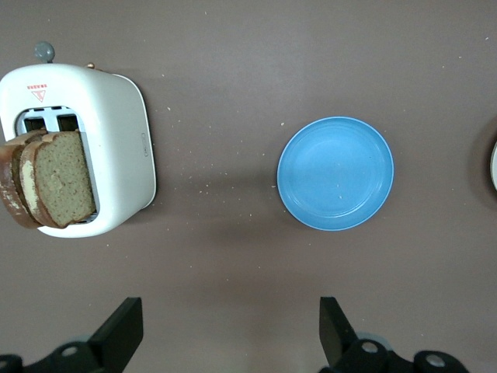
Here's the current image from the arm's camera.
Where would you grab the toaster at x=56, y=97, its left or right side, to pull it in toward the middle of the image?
right
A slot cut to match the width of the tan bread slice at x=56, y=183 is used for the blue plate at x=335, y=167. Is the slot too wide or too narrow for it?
too narrow
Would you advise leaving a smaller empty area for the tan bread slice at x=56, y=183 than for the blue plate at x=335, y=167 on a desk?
yes
